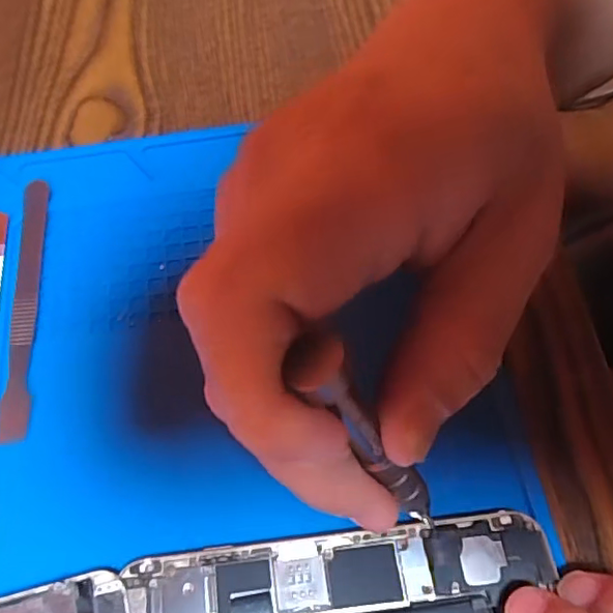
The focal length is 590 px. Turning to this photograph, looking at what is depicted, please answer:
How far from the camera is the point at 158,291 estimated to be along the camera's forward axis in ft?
0.777

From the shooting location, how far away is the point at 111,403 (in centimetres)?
20.9

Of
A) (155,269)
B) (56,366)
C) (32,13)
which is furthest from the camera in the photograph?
(32,13)

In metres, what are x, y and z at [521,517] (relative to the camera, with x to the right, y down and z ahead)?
(0.068, 0.068, 0.187)

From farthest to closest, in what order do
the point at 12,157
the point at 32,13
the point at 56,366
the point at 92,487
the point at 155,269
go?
the point at 32,13
the point at 12,157
the point at 155,269
the point at 56,366
the point at 92,487

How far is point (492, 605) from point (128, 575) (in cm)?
11.3

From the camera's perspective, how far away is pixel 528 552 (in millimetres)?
182

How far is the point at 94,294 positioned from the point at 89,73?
135mm

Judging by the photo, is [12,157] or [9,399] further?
[12,157]

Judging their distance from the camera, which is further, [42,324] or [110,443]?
[42,324]

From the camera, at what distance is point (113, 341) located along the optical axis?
22.5 cm

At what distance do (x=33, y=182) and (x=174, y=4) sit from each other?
0.139 m

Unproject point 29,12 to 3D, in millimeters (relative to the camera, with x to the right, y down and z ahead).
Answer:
(-154, -162, 328)

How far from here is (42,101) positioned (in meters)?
0.296

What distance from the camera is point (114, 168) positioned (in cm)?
26.9

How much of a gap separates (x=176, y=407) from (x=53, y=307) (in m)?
0.072

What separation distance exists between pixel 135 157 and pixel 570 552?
0.775 feet

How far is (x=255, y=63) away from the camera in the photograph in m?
0.303

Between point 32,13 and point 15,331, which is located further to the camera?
point 32,13

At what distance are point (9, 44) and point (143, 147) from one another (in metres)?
0.116

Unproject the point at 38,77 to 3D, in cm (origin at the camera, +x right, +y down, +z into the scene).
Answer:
(-14.0, -11.9, 30.6)

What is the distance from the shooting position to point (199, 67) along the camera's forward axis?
0.306 m

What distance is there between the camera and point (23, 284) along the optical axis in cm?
23.9
